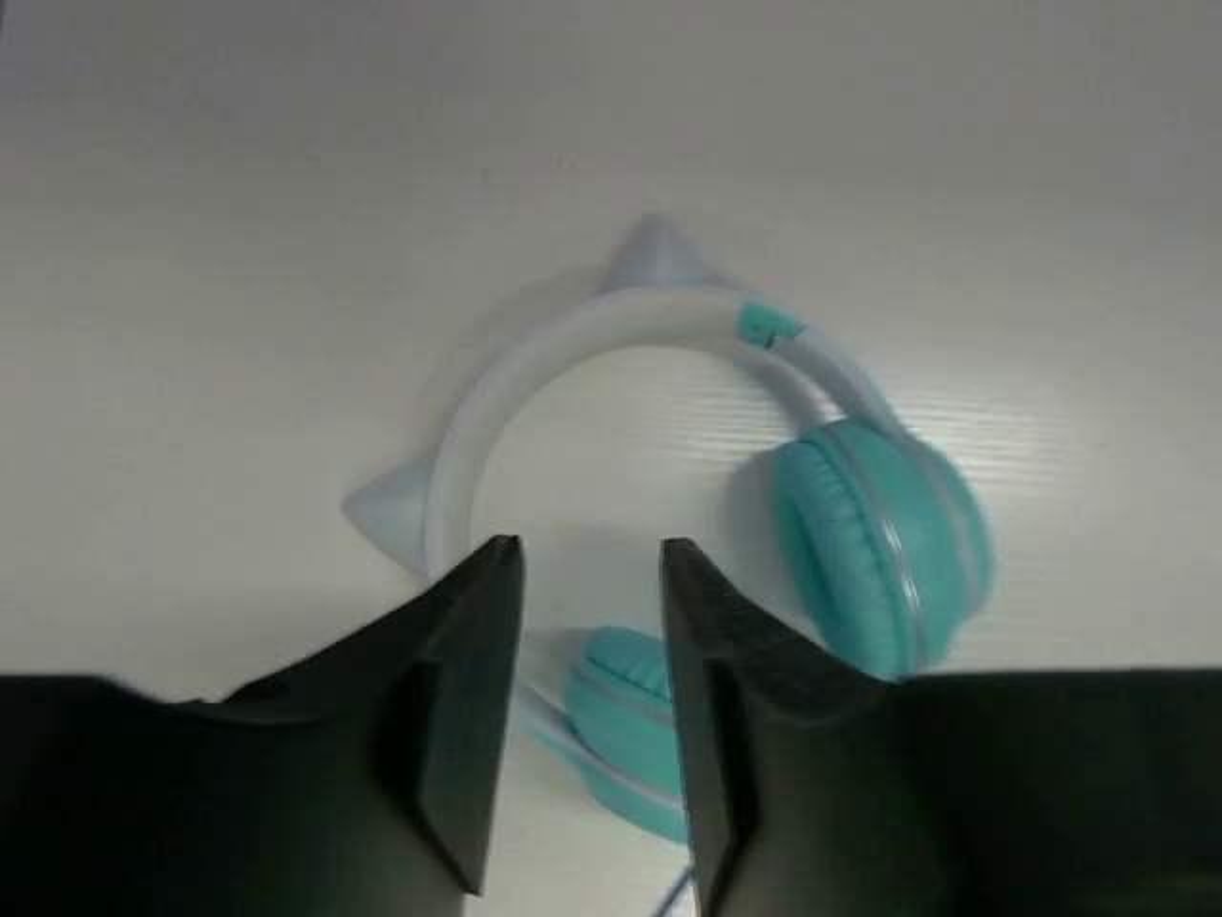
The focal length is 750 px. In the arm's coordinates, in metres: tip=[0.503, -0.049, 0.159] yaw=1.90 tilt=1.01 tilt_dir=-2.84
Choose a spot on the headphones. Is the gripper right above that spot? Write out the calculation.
Headphones: at (881, 524)
Where the gripper would land: (591, 556)
Offset right in the picture ≈ 0.085 m
Offset up in the picture ≈ 0.008 m
Picture right, in the arm's axes = (cos(yaw), sin(yaw)) = (cos(1.90), sin(1.90)) = (-0.323, 0.946)
Picture up, in the arm's axes = (-sin(yaw), cos(yaw)) = (-0.946, -0.323)
Move = offset right × picture right + offset up × picture up = 0.085 × (-0.323, 0.946) + 0.008 × (-0.946, -0.323) = (-0.035, 0.078) m
New position = tip + move = (0.503, -0.049) + (-0.035, 0.078) = (0.468, 0.029) m
Length of the move = √((-0.035)² + 0.078²) = 0.085 m
Lined up (within 0.02 m)? 0.085 ≥ 0.02, so no
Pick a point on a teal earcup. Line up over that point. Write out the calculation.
Teal earcup: at (888, 572)
Where the gripper would land: (591, 556)
Offset right in the picture ≈ 0.086 m
Offset up in the picture ≈ -0.006 m
Picture right, in the arm's axes = (cos(yaw), sin(yaw)) = (cos(1.90), sin(1.90)) = (-0.323, 0.946)
Picture up, in the arm's axes = (-sin(yaw), cos(yaw)) = (-0.946, -0.323)
Move = offset right × picture right + offset up × picture up = 0.086 × (-0.323, 0.946) + (-0.006) × (-0.946, -0.323) = (-0.022, 0.083) m
New position = tip + move = (0.503, -0.049) + (-0.022, 0.083) = (0.481, 0.034) m
Length of the move = √((-0.022)² + 0.083²) = 0.086 m
Already lined up (within 0.02 m)? 0.086 ≥ 0.02, so no
